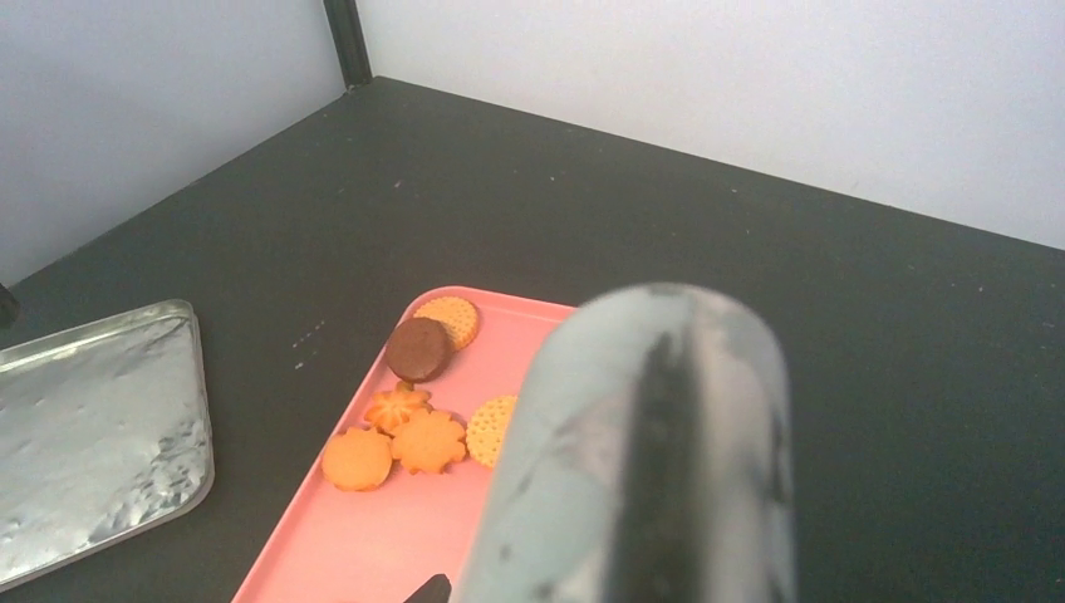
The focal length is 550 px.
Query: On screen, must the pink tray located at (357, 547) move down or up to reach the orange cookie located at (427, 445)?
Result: up
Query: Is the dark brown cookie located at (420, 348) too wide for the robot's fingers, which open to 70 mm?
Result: no
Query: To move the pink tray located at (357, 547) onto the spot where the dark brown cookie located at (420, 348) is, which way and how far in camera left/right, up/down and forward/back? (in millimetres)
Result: right 21 mm, then up 102 mm, then forward 67 mm
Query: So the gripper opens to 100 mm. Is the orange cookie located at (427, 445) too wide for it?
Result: no
